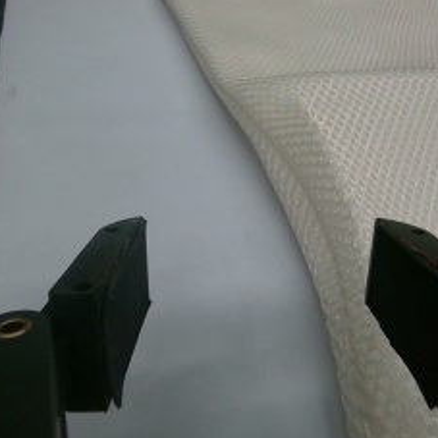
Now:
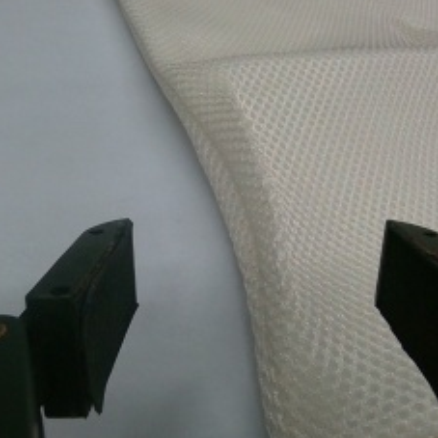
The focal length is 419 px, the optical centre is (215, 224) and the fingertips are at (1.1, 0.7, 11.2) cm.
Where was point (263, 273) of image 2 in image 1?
[346, 291]
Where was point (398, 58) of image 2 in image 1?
out of view
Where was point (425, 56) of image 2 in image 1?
out of view
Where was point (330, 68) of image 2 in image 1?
[402, 87]
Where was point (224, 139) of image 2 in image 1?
[298, 154]
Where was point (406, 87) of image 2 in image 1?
out of view
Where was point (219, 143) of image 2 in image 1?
[291, 158]
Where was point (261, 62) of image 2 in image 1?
[331, 79]
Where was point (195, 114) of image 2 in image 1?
[265, 129]
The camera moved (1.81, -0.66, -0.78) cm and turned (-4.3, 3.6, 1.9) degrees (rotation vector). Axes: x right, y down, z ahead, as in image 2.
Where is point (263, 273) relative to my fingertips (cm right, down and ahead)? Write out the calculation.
In image 1: (346, 291)
Lens distortion: small
Corrected for the turn = (346, 291) rotated by (4.3, -3.6, -1.9) degrees = (318, 254)
Shift in x = 318 − 263 = 55 px
Pixels from centre = 318 − 215 = 103 px
Depth = (focal length × move right − pixels from centre × move ahead) ÷ shift = (419 × 1.81 − 103 × (-0.78)) ÷ 55 = (758.39 − (-80.34)) ÷ 55 = 838.73 ÷ 55 = 15.2 cm
Right of the camera = (x − centre x) × depth ÷ focal length = (263 − 215) × 15.2 ÷ 419 = 1.7 cm
Down from the camera = (y − centre y) × depth ÷ focal length = (273 − 224) × 15.2 ÷ 419 = 1.8 cm
From the fingertips = (right, down, depth) − fingertips = (1.7, 1.8, 15.2) − (1.1, 0.7, 11.2) = (0.6, 1.1, 4.0) cm
Between the fingers? no
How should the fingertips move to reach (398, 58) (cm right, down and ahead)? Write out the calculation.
In image 1: out of view, so can't triangulate
Depth ≈ 23.4 cm
Right of the camera = (x − centre x) × depth ÷ focal length = (398 − 215) × 23.4 ÷ 419 = 10.2 cm
Down from the camera = (y − centre y) × depth ÷ focal length = (58 − 224) × 23.4 ÷ 419 = -9.3 cm
From the fingertips = (right, down, depth) − fingertips = (10.2, -9.3, 23.4) − (1.1, 0.7, 11.2) = (9.1, -10.0, 12.2) cm
Between the fingers? no
